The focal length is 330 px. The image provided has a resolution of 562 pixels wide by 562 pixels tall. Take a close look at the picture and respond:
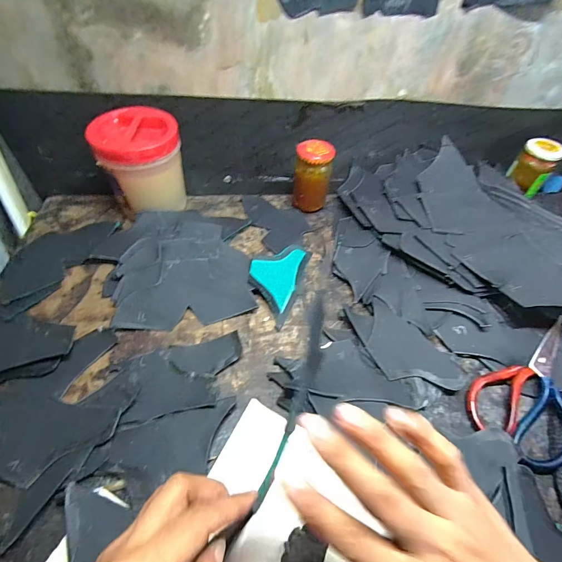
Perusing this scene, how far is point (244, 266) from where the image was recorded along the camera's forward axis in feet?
1.565

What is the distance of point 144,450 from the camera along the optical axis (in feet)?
1.093

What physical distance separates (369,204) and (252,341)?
0.301m

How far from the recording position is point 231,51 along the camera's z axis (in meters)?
0.492

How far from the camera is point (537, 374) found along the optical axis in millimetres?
396

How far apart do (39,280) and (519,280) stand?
0.639m

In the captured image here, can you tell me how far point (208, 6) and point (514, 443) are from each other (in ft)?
2.155

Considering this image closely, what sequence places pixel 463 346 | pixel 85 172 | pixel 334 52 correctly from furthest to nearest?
pixel 85 172, pixel 334 52, pixel 463 346

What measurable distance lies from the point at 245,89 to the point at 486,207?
41.2 centimetres

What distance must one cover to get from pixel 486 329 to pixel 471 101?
0.395 metres

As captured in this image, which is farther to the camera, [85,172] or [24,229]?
[85,172]

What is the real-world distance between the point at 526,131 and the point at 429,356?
483 mm

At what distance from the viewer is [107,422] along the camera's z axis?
34.1 cm

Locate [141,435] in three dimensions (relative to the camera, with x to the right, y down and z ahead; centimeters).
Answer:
(-14.5, 16.0, 34.3)

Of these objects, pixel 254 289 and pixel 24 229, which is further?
pixel 24 229

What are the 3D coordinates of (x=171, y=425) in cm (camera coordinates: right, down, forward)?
(-11.6, 15.3, 34.9)

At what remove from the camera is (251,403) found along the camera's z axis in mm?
358

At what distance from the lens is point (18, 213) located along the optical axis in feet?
1.730

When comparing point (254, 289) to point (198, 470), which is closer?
point (198, 470)

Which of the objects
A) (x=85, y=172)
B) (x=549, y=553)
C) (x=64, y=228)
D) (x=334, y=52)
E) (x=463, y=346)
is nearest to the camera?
(x=549, y=553)

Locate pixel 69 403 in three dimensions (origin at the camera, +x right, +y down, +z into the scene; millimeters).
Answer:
(-231, 134, 362)

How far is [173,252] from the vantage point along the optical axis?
1.531ft

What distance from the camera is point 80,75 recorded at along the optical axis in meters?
0.507
